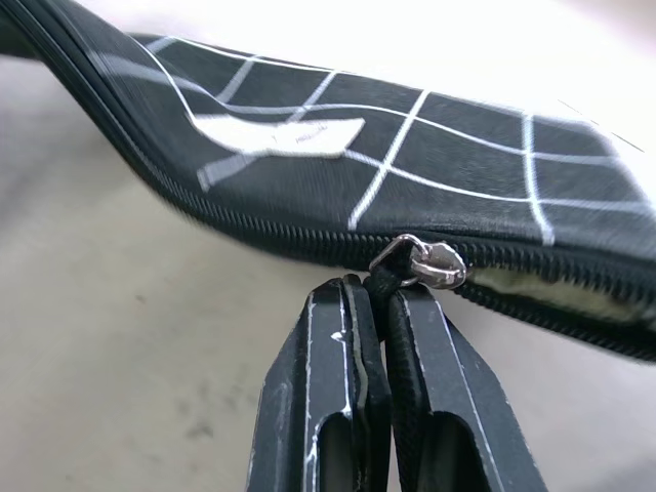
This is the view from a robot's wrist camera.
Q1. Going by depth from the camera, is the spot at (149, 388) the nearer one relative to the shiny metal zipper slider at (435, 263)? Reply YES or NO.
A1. NO

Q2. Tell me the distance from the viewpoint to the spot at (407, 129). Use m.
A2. 0.130 m

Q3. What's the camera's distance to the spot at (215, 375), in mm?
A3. 135 mm

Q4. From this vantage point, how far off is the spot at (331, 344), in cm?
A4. 6.8 cm

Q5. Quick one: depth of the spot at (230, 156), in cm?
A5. 10.8 cm

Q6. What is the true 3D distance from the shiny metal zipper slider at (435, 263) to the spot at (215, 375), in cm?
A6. 8.9 cm

